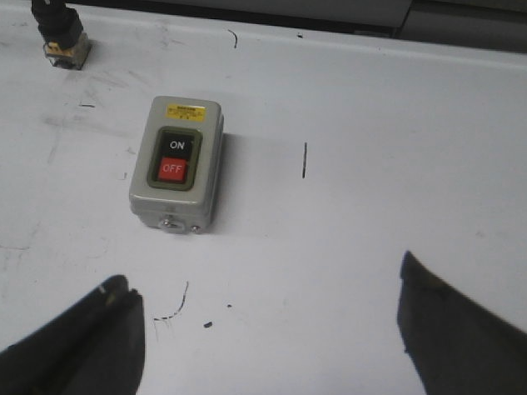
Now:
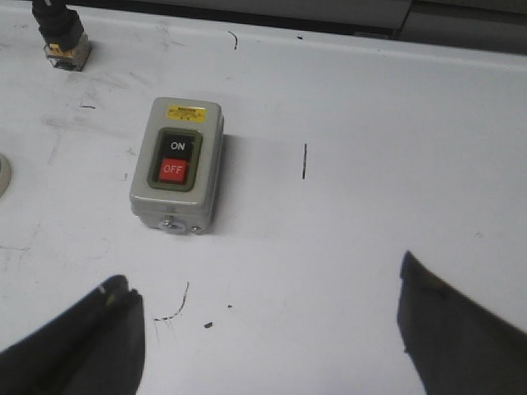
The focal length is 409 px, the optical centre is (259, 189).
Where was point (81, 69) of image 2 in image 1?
[80, 68]
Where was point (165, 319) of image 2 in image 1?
[164, 319]
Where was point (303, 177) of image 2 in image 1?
[303, 177]
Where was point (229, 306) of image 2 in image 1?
[229, 305]
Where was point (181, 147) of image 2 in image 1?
[181, 146]
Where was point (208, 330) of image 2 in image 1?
[208, 330]
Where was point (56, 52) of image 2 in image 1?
[55, 50]
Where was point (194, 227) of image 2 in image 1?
[193, 227]
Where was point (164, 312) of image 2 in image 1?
[164, 312]
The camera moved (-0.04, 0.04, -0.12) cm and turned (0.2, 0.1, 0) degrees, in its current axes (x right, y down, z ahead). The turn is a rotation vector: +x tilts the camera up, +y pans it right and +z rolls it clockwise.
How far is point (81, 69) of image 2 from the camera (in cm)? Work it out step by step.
In image 1: (80, 68)
Lens distortion: small
Without the rotation = (80, 68) rotated by (-0.2, -0.1, 0) degrees = (79, 69)
Shift in x = 79 - 81 = -2 px, too small to triangulate
Estimated depth ≈ 40.3 cm
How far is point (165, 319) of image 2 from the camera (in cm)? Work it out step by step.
In image 1: (164, 319)
Lens distortion: small
Without the rotation = (164, 319) rotated by (-0.2, -0.1, 0) degrees = (163, 321)
Shift in x = 163 - 165 = -2 px, too small to triangulate
Estimated depth ≈ 30.0 cm
